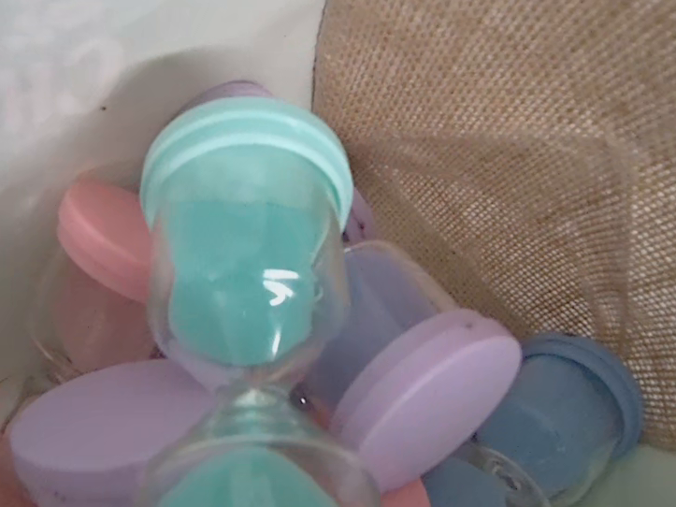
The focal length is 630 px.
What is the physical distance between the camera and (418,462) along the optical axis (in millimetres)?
142

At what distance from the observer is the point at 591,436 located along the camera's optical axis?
0.215 meters

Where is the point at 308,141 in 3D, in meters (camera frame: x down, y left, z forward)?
(-0.019, 0.006, 0.116)

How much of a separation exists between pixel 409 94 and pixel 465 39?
0.087 feet

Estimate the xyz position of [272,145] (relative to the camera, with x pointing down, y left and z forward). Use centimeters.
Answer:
(-1.8, 1.2, 11.4)

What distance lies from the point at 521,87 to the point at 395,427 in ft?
0.237

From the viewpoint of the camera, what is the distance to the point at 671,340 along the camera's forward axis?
0.194m

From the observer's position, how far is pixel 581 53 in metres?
0.131

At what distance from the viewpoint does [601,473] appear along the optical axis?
0.722 feet

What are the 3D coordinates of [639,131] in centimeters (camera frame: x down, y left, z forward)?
(-2.4, -5.8, 14.1)

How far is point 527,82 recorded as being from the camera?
143mm

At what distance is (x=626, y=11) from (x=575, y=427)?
13.1cm

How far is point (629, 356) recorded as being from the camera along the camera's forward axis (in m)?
0.213

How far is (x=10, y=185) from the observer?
117 millimetres

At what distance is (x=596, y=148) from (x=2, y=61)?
12.3 centimetres

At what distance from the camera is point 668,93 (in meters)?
0.129
